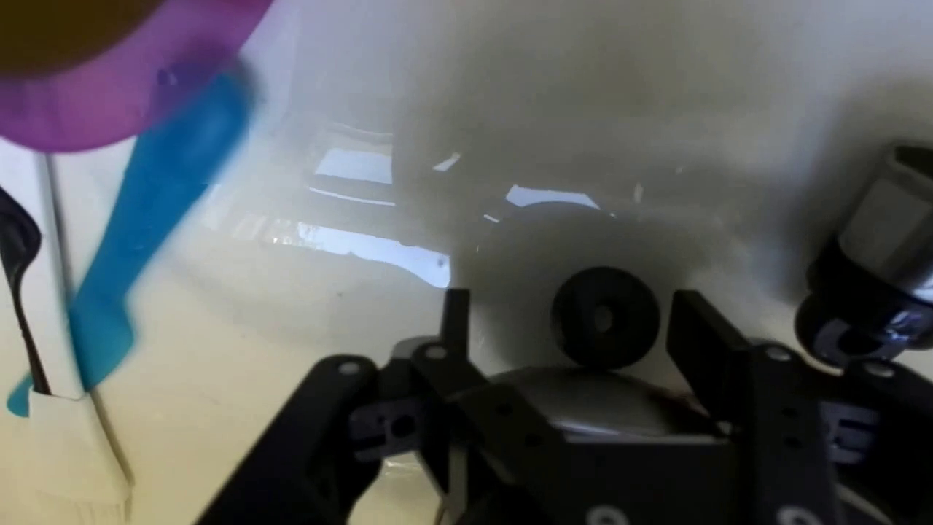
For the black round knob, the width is 3 centimetres.
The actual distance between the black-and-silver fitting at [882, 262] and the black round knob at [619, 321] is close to 7 centimetres.
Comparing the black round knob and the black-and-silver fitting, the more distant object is the black round knob.
